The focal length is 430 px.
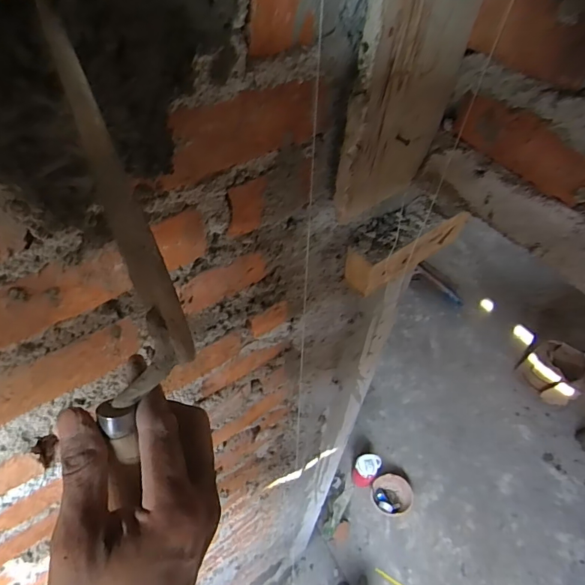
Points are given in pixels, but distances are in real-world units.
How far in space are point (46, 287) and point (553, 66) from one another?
39.8cm

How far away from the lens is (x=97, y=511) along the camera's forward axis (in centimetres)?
20.8

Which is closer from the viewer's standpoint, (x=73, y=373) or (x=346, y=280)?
(x=73, y=373)

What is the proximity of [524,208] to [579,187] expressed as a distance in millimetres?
48

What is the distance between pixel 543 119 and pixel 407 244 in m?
0.198

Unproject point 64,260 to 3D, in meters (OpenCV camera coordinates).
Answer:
(-0.152, -0.021, 0.285)

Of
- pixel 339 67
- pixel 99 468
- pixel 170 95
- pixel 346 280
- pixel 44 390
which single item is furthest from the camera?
pixel 346 280

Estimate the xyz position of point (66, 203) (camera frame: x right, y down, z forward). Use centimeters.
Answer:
(-13.1, -5.1, 24.7)

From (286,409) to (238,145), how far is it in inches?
20.94

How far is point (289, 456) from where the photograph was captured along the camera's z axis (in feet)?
3.096

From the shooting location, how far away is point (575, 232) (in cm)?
36.3

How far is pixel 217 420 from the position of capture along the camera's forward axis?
0.586m

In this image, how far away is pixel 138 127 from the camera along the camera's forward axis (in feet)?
0.792

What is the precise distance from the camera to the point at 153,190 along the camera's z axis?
287 mm

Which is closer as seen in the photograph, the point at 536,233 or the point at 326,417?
the point at 536,233

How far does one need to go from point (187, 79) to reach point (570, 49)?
0.272 metres

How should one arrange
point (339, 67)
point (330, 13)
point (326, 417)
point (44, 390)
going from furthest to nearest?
point (326, 417)
point (44, 390)
point (339, 67)
point (330, 13)

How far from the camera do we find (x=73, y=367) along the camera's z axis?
35.5 cm

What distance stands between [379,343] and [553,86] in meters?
0.564

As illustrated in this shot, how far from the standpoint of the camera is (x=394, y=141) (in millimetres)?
383

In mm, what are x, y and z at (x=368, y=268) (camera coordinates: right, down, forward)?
(89, -28, 498)

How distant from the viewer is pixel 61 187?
23.7cm

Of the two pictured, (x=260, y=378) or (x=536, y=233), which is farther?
(x=260, y=378)
